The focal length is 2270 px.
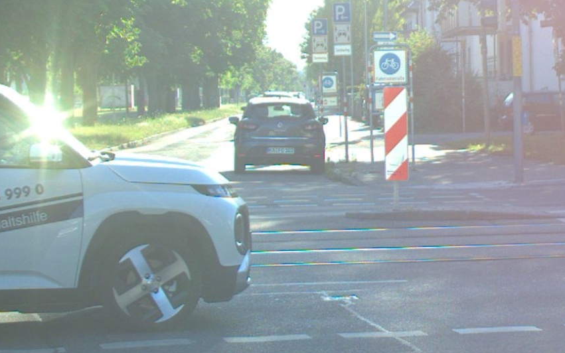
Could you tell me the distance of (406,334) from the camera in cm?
1360

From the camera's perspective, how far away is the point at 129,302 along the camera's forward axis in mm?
13763

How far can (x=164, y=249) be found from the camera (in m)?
13.8

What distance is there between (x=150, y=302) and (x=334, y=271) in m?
3.73

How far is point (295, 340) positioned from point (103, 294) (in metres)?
1.22

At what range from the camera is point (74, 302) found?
1361cm

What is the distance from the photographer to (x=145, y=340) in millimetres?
13488

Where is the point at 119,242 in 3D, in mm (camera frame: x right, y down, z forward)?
(-967, 389, 13582)

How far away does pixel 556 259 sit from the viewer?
1791 cm

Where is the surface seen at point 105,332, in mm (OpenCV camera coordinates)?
(-1054, 920, 13614)

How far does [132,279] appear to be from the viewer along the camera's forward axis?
1364 centimetres

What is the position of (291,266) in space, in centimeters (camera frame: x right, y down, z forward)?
(7, 70, 1795)

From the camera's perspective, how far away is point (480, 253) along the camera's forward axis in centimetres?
1887

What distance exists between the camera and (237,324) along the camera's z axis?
14.1 metres
